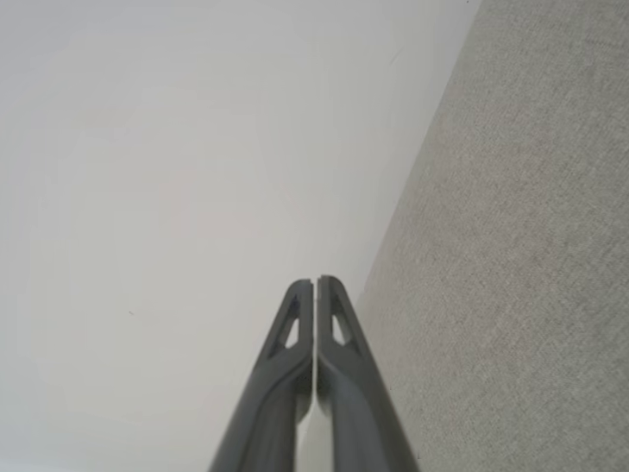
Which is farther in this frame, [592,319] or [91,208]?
[91,208]

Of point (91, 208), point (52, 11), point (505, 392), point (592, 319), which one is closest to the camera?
point (592, 319)

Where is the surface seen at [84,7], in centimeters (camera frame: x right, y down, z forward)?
(-25.3, -25.3, 45.3)

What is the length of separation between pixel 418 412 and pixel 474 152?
0.590ft

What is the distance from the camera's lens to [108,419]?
81.2cm

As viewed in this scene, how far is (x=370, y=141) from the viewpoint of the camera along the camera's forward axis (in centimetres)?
60.6

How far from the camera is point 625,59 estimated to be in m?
0.18

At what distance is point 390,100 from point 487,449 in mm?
460

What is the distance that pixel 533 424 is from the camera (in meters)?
0.20

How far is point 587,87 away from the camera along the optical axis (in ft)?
0.65

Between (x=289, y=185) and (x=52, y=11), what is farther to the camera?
(x=289, y=185)

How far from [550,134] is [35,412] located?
90.9 cm

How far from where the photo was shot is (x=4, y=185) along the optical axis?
1.803ft

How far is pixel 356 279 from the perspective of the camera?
2.397 feet

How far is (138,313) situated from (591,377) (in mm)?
648

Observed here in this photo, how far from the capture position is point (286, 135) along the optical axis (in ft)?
1.91

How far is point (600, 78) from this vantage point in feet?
0.63

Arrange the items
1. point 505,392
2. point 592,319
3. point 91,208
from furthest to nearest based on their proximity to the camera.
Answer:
point 91,208
point 505,392
point 592,319

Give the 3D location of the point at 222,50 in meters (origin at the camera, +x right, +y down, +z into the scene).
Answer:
(-0.112, -0.226, 0.510)

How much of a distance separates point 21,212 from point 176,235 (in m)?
0.21

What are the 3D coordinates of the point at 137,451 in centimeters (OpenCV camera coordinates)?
(-36.2, 44.3, 88.6)

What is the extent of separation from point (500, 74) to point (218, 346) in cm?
64.4

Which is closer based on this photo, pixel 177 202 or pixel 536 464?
pixel 536 464
